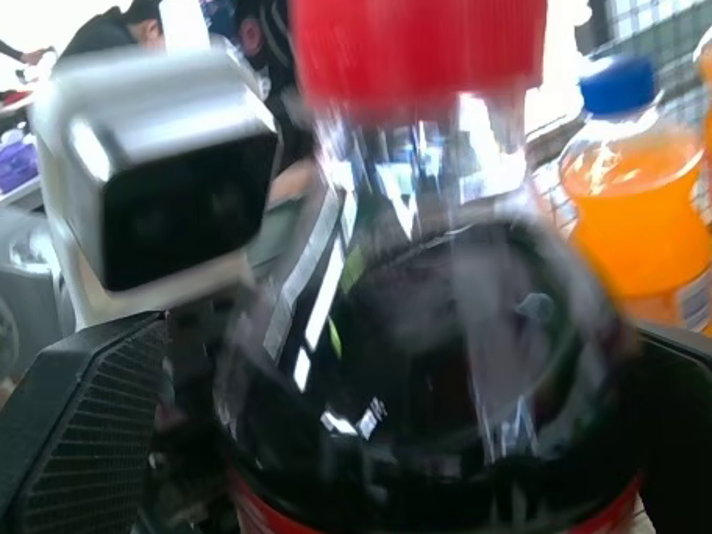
### Tell me the distance from the viewpoint to pixel [61, 322].
Around 7.6 inches.

### Identify whichever of pixel [22, 291] and pixel [364, 75] lies farther from the camera.
Pixel [22, 291].

### Straight-line distance, pixel [61, 322] to pixel [239, 217]?
Around 3.9 inches.

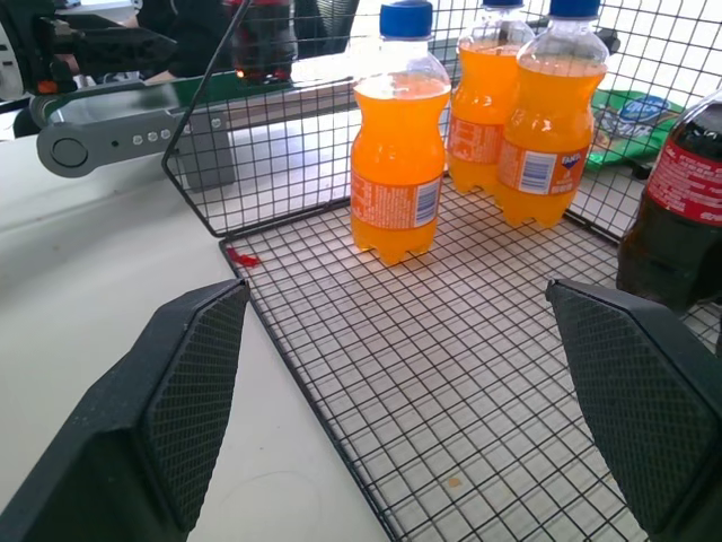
### Tell me the distance from the viewpoint to pixel [490, 494].
Around 7.7 inches.

### Identify whichever of pixel [258, 374] and pixel [170, 451] lies farther from the camera.
Pixel [258, 374].

### Straight-line distance, pixel [258, 374] to pixel [469, 490]?
Around 4.9 inches.

